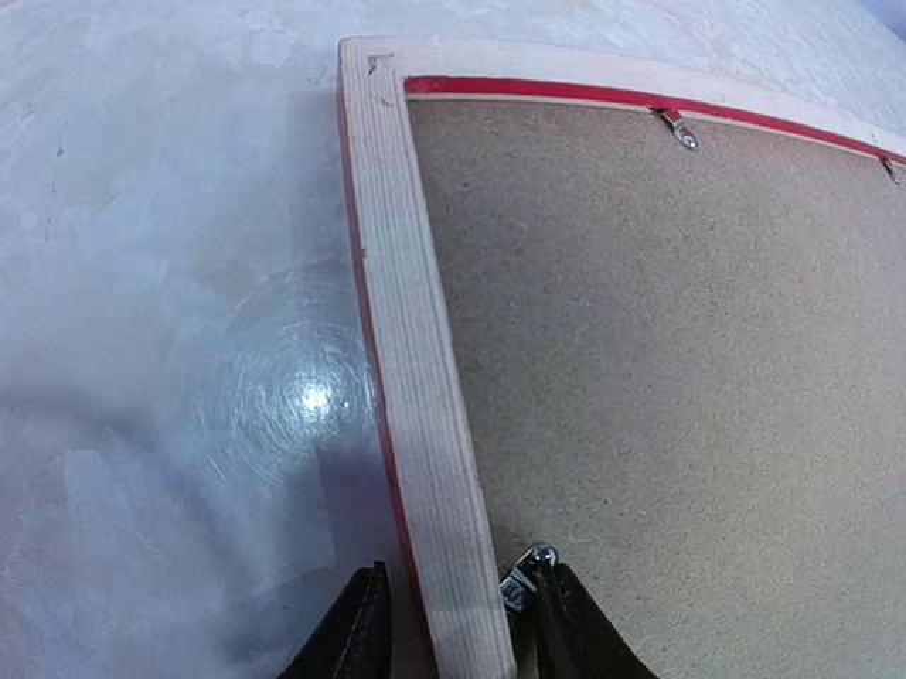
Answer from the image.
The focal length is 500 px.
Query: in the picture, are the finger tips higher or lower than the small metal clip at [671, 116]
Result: lower
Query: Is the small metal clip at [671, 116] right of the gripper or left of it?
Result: right
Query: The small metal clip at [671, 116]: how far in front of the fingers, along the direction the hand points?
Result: about 9.9 cm
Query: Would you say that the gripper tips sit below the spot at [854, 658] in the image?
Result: no
